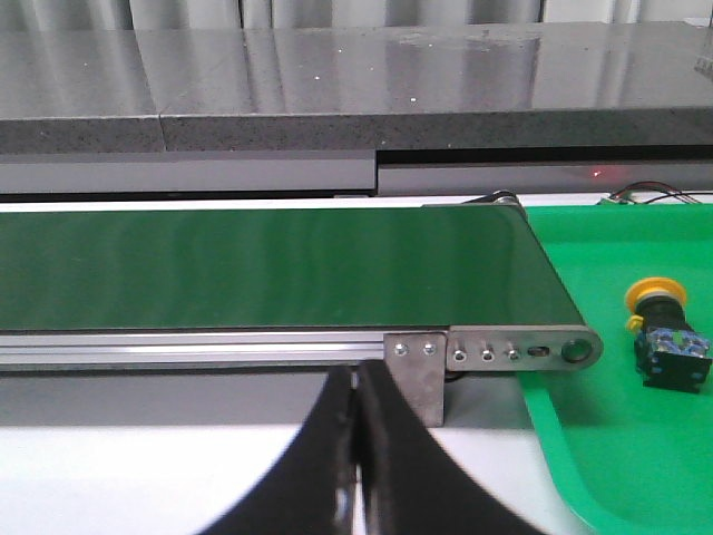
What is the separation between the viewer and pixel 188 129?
0.566m

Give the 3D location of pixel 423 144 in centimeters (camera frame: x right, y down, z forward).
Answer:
(7.4, -11.4, 57.0)

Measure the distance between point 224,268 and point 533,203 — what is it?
36.5 centimetres

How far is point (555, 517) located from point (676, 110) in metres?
0.446

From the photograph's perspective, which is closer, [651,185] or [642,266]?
[642,266]

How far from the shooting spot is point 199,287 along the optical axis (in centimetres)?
33.2

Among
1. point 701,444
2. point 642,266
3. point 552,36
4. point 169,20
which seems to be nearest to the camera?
point 701,444

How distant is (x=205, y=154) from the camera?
0.585 m

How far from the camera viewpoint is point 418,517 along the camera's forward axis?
0.063 meters

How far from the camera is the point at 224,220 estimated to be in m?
0.410

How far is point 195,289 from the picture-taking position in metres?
0.330

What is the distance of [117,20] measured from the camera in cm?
112.0

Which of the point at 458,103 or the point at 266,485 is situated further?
the point at 458,103

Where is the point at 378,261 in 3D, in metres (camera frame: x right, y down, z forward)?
(0.016, 0.004, 0.354)

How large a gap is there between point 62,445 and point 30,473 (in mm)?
21

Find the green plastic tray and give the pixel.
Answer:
(579, 447)

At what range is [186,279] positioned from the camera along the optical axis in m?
0.340

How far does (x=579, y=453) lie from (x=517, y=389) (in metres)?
0.056
